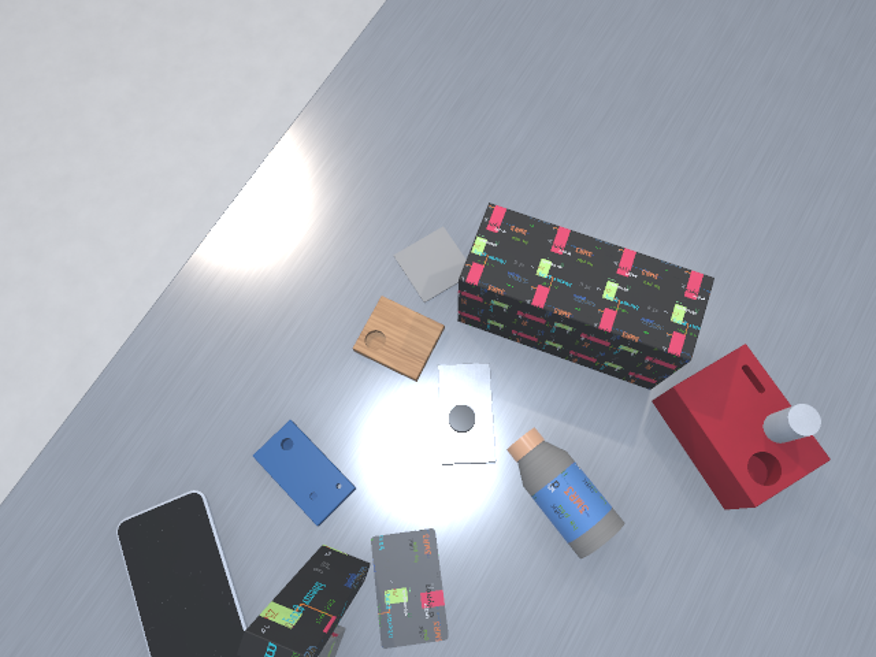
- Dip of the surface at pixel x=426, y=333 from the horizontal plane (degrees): 0°
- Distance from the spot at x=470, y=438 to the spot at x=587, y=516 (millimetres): 115 millimeters
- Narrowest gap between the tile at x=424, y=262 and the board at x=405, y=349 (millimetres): 14 millimeters
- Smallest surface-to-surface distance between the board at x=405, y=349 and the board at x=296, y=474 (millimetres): 81 millimeters
